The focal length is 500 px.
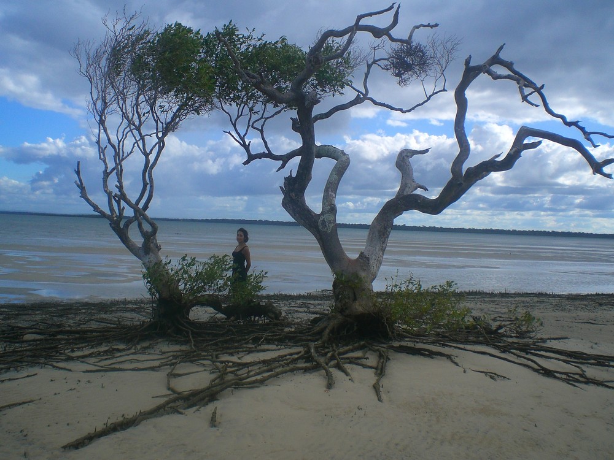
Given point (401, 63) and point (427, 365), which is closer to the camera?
point (427, 365)

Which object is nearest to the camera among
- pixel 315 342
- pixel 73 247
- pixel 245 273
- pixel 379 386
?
pixel 379 386

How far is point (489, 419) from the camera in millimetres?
4641

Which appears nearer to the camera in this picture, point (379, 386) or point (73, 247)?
point (379, 386)

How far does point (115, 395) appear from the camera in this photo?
194 inches

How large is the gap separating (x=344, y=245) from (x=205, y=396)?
172 feet

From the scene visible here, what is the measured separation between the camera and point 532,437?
4367 mm

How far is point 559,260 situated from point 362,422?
4179 cm

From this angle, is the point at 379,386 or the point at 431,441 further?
the point at 379,386

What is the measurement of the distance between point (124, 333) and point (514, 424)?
17.3 feet

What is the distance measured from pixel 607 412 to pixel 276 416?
333 centimetres

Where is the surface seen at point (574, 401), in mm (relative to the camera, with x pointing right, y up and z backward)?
(2815, -1807, -5238)

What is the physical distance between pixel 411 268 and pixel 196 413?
75.8 feet

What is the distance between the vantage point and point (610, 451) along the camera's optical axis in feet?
13.8

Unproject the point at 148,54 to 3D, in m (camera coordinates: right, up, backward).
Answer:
(-2.93, 3.26, -9.23)

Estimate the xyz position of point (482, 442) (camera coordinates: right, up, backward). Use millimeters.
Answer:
(1496, -1809, -4230)

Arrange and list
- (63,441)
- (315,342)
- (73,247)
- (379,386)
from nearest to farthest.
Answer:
(63,441)
(379,386)
(315,342)
(73,247)

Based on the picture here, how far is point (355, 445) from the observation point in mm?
4055

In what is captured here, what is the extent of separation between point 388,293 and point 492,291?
1219 centimetres

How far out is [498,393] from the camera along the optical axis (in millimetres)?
5293

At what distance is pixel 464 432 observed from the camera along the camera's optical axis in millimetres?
4391

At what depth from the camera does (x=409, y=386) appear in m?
5.36

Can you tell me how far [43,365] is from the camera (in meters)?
5.88
